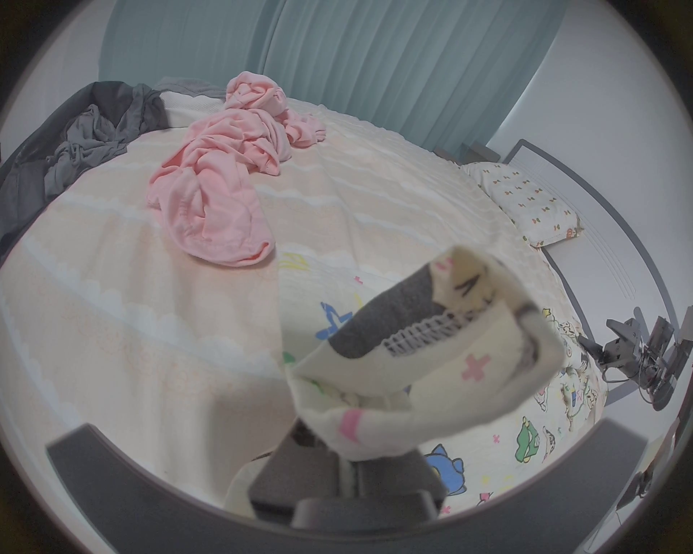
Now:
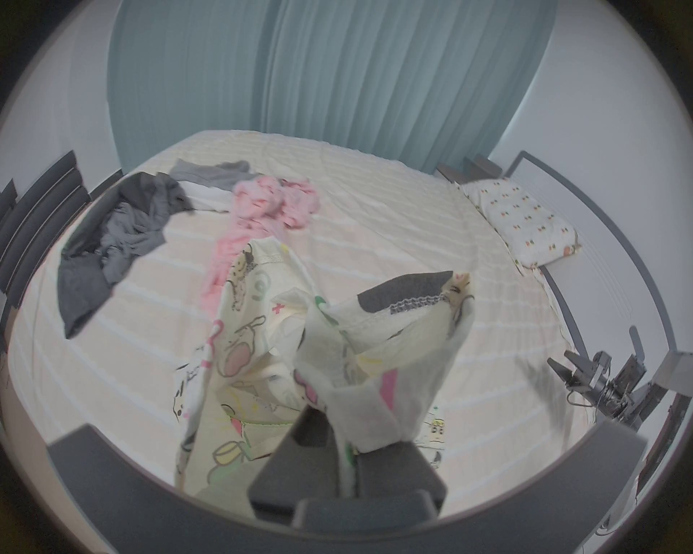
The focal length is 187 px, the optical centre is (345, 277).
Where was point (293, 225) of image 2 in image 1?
[297, 139]
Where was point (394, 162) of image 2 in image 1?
[395, 133]
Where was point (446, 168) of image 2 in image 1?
[443, 153]
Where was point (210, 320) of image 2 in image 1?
[151, 223]
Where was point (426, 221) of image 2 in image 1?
[440, 180]
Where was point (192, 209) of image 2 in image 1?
[167, 127]
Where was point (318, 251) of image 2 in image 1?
[330, 167]
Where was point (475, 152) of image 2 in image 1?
[472, 139]
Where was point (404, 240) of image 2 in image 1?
[426, 185]
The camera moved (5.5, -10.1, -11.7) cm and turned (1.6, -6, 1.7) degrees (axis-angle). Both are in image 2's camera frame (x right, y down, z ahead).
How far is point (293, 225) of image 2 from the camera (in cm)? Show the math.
In image 1: (297, 139)
Lens distortion: too large to triangulate
Estimated depth ≈ 38.4 cm
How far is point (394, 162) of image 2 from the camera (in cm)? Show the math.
In image 1: (395, 133)
Lens distortion: too large to triangulate
Estimated depth ≈ 94.4 cm
